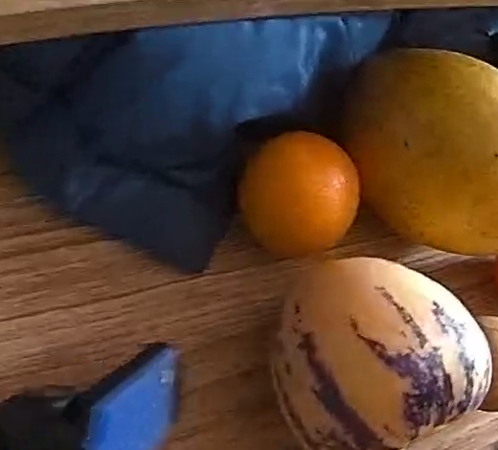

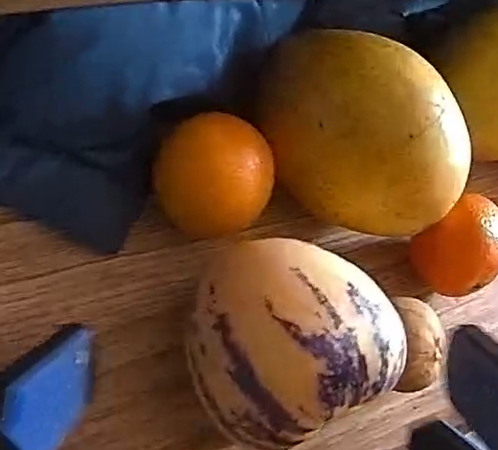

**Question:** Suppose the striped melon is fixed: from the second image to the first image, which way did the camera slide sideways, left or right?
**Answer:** Left

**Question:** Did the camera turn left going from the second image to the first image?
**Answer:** Yes

